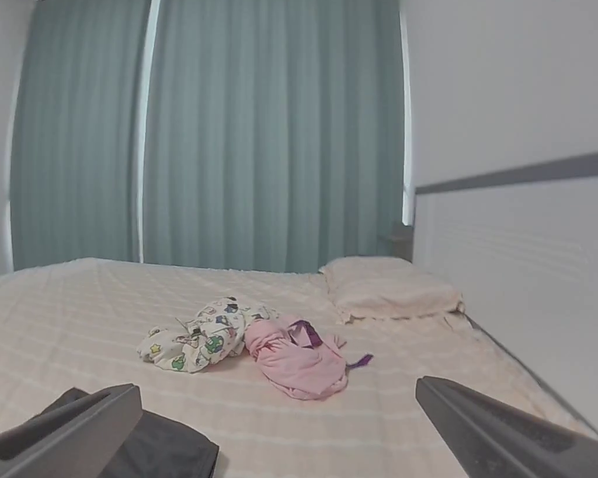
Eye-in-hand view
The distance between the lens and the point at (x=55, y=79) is 1930 millimeters.
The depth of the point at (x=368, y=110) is 1794 millimeters.
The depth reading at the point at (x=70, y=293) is 998 millimeters.
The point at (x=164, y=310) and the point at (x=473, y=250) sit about 1003 millimeters from each other.
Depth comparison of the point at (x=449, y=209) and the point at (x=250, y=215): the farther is the point at (x=250, y=215).
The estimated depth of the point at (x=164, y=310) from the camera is 934 millimeters.
